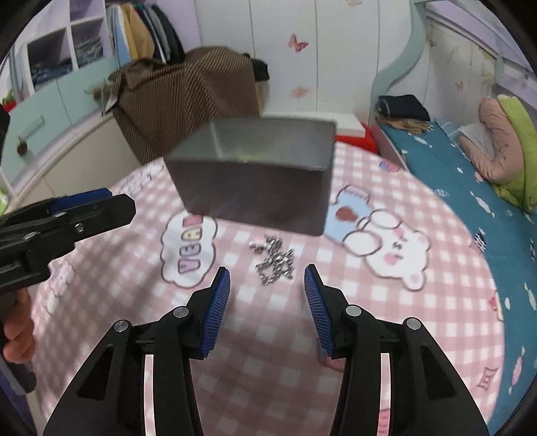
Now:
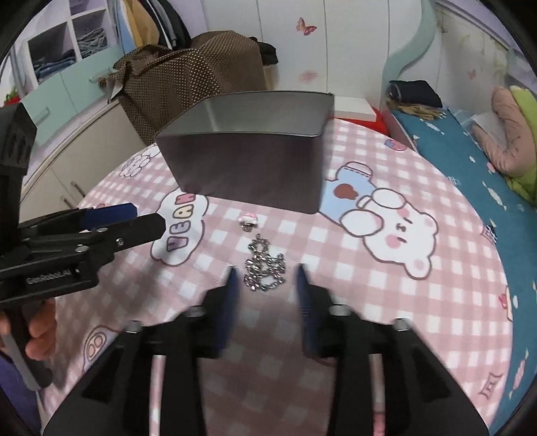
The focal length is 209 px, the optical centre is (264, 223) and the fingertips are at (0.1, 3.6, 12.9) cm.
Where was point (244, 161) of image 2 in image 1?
[254, 188]
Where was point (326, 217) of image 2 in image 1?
[330, 239]
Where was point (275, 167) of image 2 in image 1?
[282, 194]
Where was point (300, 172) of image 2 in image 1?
[307, 200]
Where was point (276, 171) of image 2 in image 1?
[284, 198]
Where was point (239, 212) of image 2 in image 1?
[248, 235]
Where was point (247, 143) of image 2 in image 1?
[255, 171]
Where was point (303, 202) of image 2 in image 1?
[310, 226]
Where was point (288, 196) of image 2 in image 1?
[295, 220]
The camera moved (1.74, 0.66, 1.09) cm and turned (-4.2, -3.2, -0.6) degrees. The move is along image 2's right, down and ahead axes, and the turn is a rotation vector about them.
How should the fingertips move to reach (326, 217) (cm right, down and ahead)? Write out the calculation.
Same point in image 1: (330, 239)
Lens distortion: too large to triangulate
Depth by eye ≈ 16.0 cm
Right of the camera ≈ 4.9 cm
Down from the camera ≈ -0.5 cm
From the fingertips = (right, down, depth) - fingertips = (4.9, -0.5, 16.0) - (0.1, 3.6, 12.9) = (4.8, -4.1, 3.1) cm
Between the fingers? no
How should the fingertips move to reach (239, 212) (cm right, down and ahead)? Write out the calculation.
Same point in image 1: (248, 235)
Lens distortion: small
With the camera's turn undone = (248, 235) rotated by (4.2, 3.2, 0.6) degrees = (260, 220)
Shift in x = 260 - 239 = 21 px
Pixels from centre = 260 - 264 = -4 px
Depth = (focal length × move right - pixels from centre × move ahead) / shift = (209 × 1.74 - (-4) × 1.09) / 21 = (363.66 - (-4.36)) / 21 = 368.02 / 21 = 17.5 cm
Right of the camera = (x - centre x) × depth / focal length = (239 - 264) × 17.5 / 209 = -2.1 cm
Down from the camera = (y - centre y) × depth / focal length = (212 - 223) × 17.5 / 209 = -0.9 cm
From the fingertips = (right, down, depth) - fingertips = (-2.1, -0.9, 17.5) - (0.1, 3.6, 12.9) = (-2.2, -4.5, 4.6) cm
Between the fingers? no
